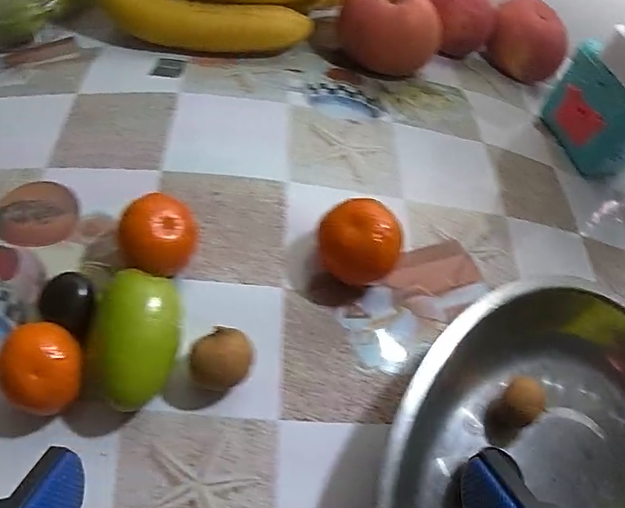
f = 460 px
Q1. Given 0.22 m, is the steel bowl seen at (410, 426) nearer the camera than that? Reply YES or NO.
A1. YES

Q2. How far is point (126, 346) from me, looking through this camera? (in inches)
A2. 6.0 in.

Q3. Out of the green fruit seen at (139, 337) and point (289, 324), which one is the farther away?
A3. Point (289, 324) is the farther one.

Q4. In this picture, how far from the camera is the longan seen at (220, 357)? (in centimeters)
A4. Roughly 16.8 cm from the viewpoint.

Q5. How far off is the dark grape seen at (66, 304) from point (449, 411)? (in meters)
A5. Straight line: 0.175 m.

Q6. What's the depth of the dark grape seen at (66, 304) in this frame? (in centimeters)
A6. Looks like 17.0 cm.

